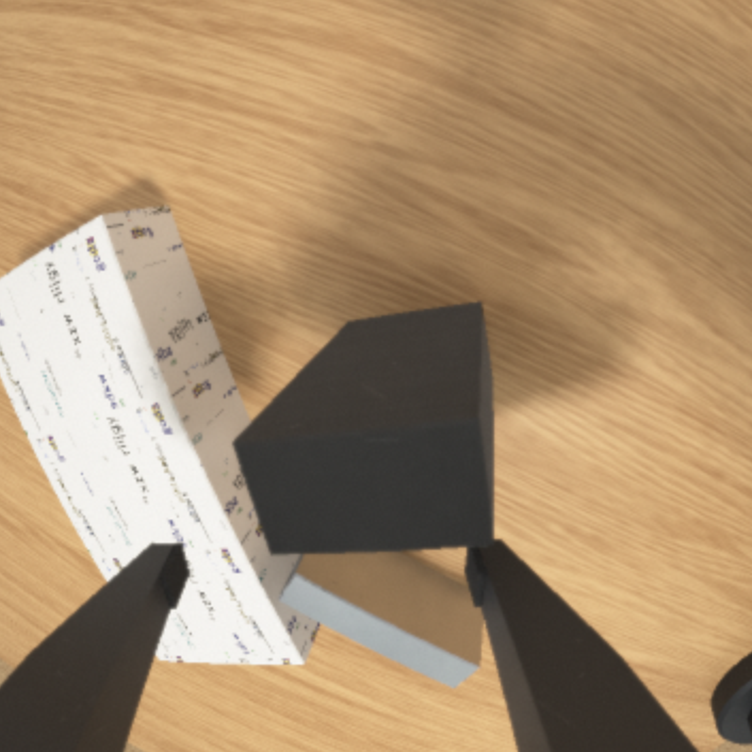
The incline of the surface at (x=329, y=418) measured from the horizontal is 90°.
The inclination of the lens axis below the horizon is 67°.
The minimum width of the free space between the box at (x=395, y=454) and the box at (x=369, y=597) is 6 centimetres.
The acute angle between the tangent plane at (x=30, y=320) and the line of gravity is 90°.
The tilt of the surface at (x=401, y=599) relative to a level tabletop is 90°.
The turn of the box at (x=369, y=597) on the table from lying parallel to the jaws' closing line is 29°.
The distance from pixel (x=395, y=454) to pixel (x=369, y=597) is 13 centimetres.
